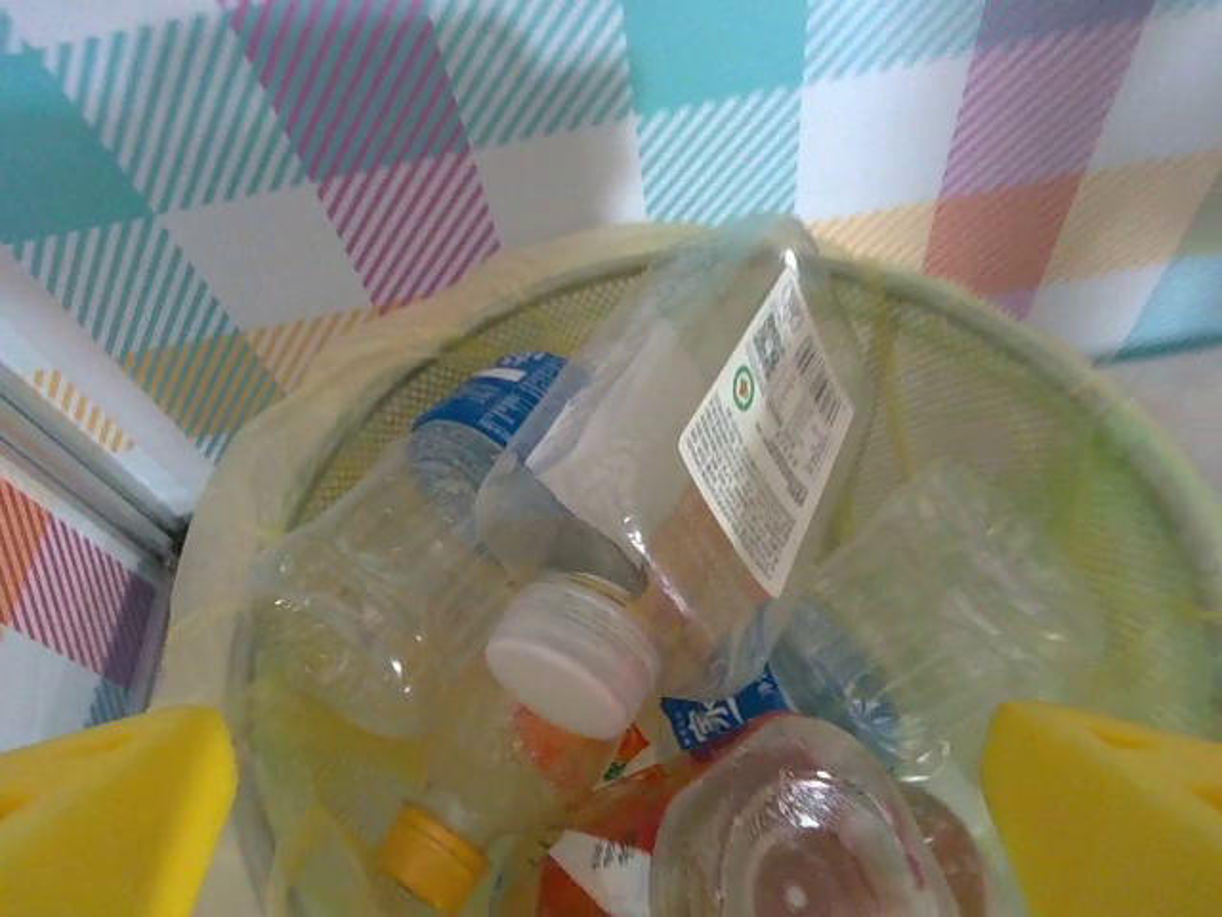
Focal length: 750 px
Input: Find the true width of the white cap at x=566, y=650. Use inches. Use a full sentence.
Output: The white cap at x=566, y=650 is roughly 1.5 inches across.
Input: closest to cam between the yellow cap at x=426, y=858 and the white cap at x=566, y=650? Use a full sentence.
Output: The yellow cap at x=426, y=858 and the white cap at x=566, y=650 differ in depth, and the closer of them is the white cap.
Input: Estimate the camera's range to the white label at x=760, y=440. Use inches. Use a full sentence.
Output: Seen from the camera, the white label at x=760, y=440 lies at a depth of 8.5 inches.
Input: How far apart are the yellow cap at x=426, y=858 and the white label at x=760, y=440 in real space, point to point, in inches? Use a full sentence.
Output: The distance from the yellow cap at x=426, y=858 to the white label at x=760, y=440 is 5.9 inches.
